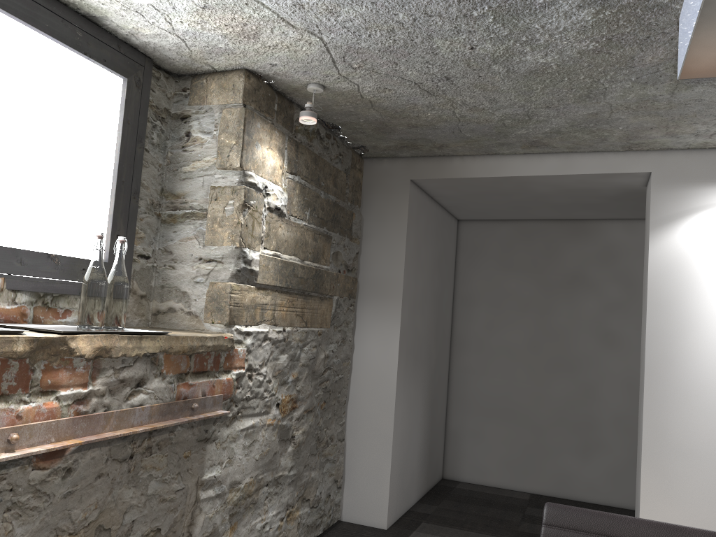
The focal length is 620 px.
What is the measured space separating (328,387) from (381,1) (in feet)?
6.73

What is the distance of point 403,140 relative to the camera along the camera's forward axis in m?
3.36

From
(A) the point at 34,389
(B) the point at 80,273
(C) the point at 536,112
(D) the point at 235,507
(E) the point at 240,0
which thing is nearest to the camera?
(A) the point at 34,389

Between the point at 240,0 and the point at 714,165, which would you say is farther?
the point at 714,165

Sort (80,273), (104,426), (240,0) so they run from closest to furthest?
(104,426) < (240,0) < (80,273)

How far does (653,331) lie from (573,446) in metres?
1.65

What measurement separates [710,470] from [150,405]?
2.60 meters

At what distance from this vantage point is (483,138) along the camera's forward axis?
10.5 feet

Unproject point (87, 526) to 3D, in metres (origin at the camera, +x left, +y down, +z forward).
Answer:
(0.77, 0.74, 1.78)

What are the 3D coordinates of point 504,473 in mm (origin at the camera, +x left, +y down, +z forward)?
(-1089, 1520, 4608)

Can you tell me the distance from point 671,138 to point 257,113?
6.50 feet

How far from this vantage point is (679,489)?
3006 mm

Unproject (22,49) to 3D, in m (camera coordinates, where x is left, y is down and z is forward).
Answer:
(1.06, -0.69, 1.97)

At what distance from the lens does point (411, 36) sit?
2129 millimetres

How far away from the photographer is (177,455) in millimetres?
2158

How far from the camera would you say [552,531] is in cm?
118

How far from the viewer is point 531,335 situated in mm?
4639

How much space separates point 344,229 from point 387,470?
1.39 meters

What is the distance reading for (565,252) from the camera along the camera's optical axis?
4614 millimetres

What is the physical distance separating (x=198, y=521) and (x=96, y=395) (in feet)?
2.47

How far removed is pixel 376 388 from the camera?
360cm

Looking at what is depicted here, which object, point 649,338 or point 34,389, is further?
point 649,338

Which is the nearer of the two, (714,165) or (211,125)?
(211,125)
